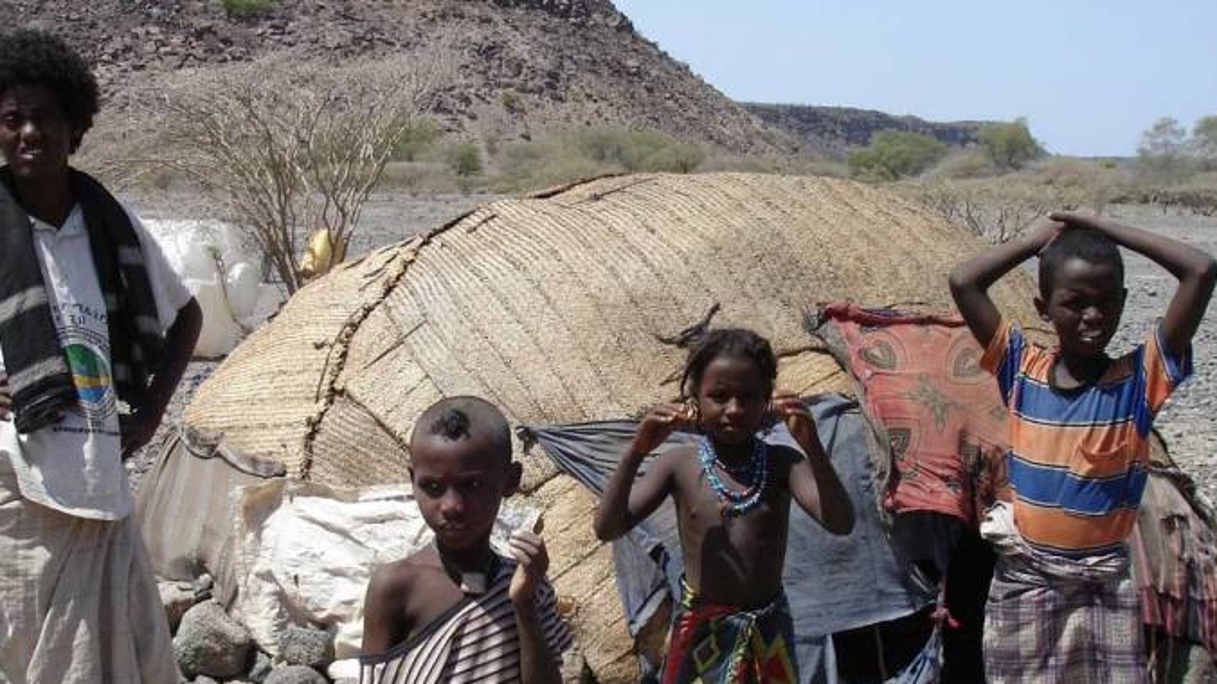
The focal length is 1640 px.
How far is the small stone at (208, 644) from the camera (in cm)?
525.0
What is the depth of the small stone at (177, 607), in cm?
553.1
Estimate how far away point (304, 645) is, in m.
5.141
